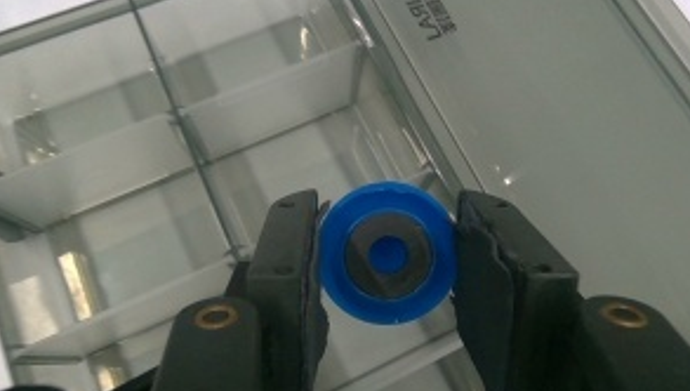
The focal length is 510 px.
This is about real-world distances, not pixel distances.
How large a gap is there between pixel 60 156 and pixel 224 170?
0.193 feet

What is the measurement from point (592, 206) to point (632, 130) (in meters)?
0.039

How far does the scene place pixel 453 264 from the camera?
88 millimetres

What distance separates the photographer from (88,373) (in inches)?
6.68

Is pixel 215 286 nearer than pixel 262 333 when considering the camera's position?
No

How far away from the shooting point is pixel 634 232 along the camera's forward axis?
196mm

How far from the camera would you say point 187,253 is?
18.4cm

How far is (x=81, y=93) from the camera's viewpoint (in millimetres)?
199

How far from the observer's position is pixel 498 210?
8.7 centimetres

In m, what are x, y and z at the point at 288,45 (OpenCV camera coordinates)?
(-0.023, -0.062, 0.211)

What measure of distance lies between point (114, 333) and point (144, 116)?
0.277 feet

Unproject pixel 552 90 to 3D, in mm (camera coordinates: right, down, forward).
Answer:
(86, -44, 213)

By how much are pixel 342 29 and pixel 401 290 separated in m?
0.121

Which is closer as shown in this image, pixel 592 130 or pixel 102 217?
pixel 102 217

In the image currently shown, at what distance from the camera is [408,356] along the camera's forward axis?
0.571 ft

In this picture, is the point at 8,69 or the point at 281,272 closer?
the point at 281,272

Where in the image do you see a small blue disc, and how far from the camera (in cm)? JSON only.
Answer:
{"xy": [385, 255], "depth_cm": 8.9}

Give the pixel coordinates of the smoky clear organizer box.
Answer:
[163,140]

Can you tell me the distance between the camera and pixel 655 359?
0.191 ft
